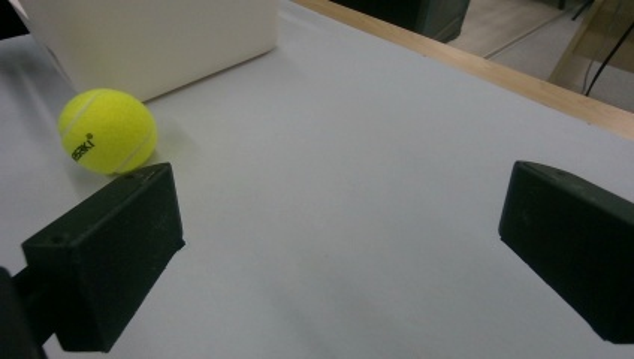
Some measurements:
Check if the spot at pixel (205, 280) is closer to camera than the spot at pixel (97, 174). yes
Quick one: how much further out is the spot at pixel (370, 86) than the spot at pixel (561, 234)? 30.4 centimetres
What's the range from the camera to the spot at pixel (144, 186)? 7.6 centimetres
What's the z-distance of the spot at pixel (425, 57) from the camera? 43.1 centimetres
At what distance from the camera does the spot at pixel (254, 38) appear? 39.2 centimetres
